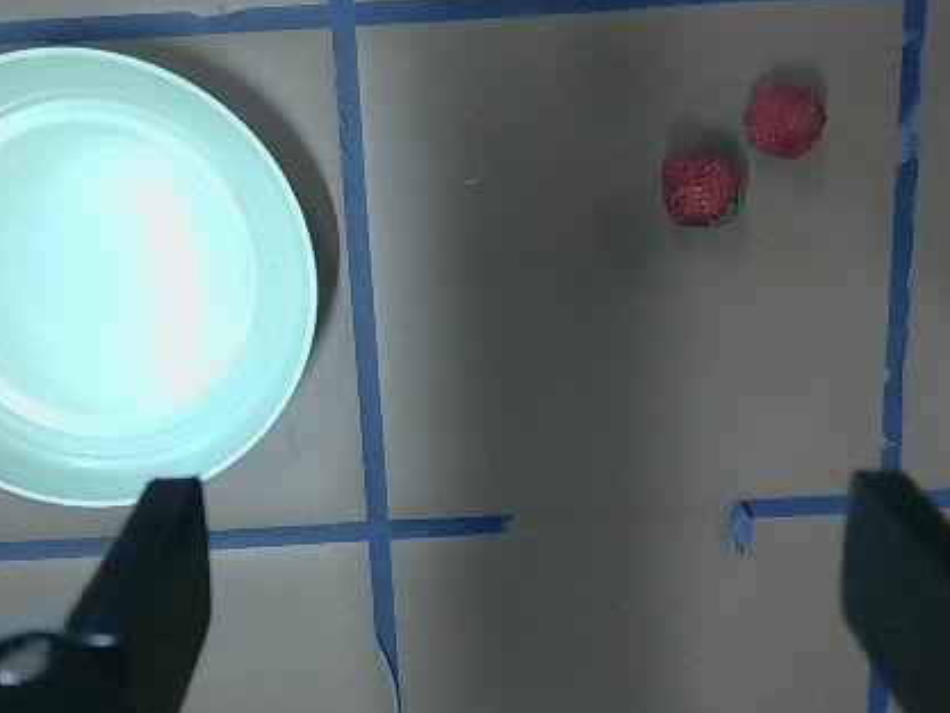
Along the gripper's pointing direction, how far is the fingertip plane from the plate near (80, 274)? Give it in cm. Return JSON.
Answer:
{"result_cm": 30.2}
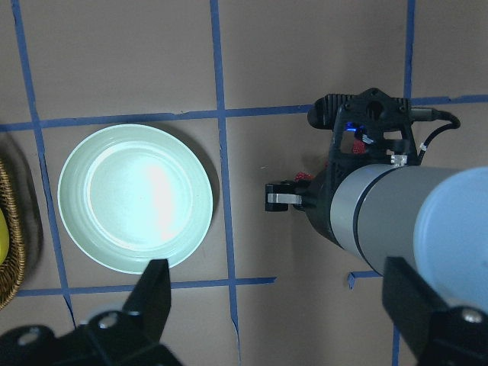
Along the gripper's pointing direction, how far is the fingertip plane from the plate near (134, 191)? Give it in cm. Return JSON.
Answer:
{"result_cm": 31.1}
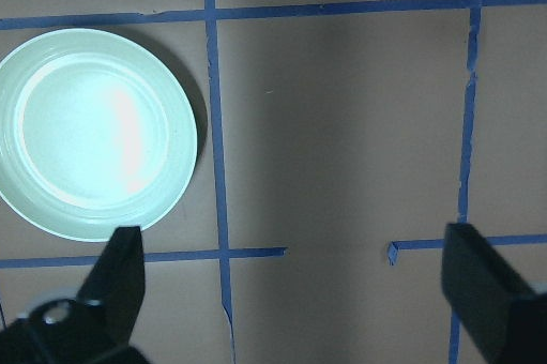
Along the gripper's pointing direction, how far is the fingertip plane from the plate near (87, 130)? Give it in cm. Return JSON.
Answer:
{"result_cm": 30.7}
